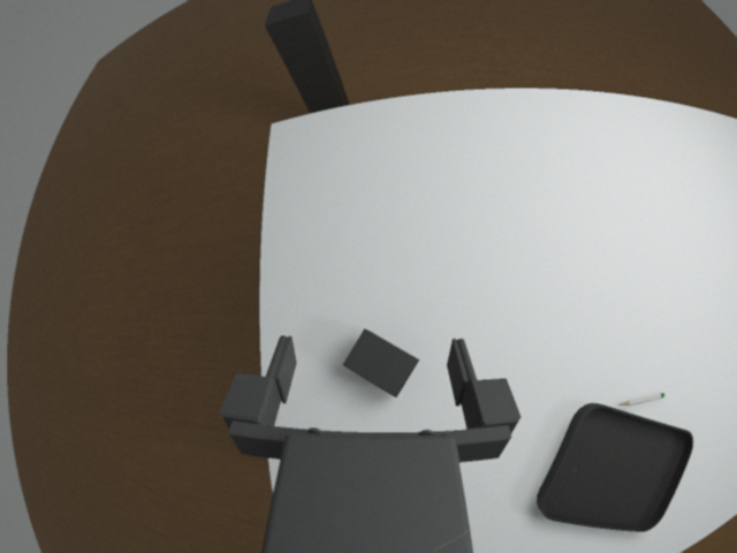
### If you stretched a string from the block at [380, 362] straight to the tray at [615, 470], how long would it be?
36 centimetres

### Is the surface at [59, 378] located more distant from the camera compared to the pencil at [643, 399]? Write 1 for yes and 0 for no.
1

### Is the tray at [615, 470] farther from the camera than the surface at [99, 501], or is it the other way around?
The surface at [99, 501]

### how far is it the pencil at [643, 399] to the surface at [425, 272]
35 centimetres

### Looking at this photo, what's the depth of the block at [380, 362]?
33 centimetres

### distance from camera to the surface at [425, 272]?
39 centimetres

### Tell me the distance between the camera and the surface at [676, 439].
26 centimetres

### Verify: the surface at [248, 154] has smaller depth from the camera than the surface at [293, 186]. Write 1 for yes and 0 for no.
0

